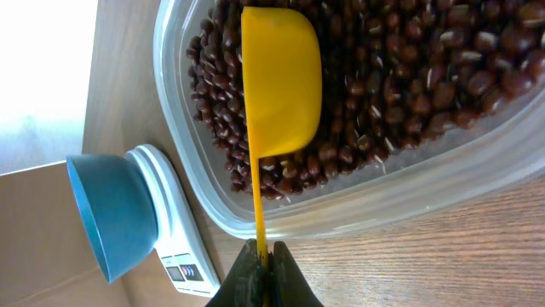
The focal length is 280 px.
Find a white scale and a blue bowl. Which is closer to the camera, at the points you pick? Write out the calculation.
White scale: at (179, 246), depth: about 35.3 cm
Blue bowl: at (114, 201), depth: about 30.1 cm
Compare the depths: 30.1 < 35.3
Answer: blue bowl
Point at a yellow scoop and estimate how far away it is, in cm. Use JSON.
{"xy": [281, 49], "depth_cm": 9.6}
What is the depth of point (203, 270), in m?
0.326
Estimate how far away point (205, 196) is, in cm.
14.3
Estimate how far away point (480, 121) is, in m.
0.075
